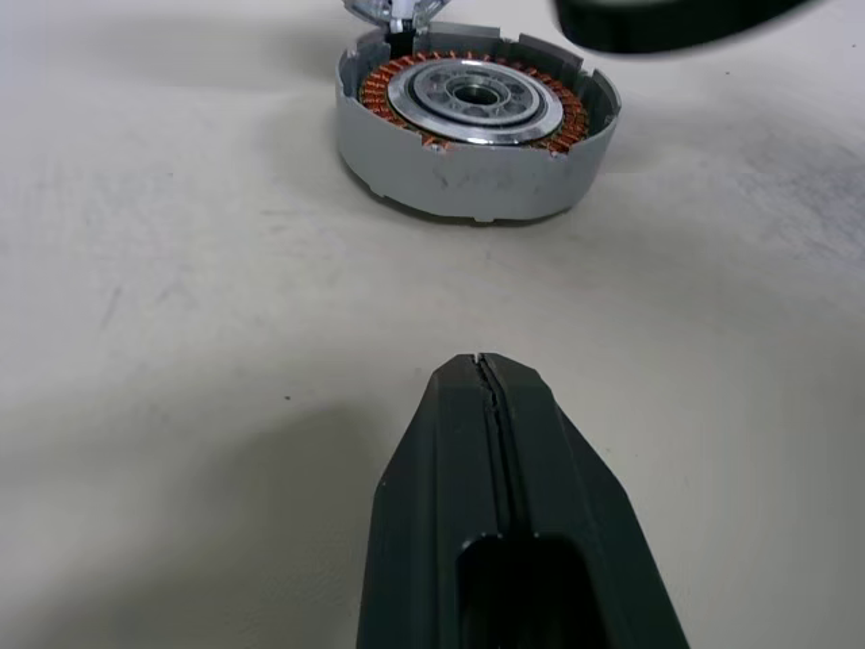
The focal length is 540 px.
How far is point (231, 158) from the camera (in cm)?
18.5
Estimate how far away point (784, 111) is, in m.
0.25
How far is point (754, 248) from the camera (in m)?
0.18
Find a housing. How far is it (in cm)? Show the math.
Location: (460, 181)
Edges: (338, 106), (609, 140)
Span in the image = √((609 - 338)² + (140 - 106)²) = 273 px
Actual span ≈ 8.6 cm
Depth = focal length × actual span / span in the image = 540 × 8.6 / 273 = 17.0 cm
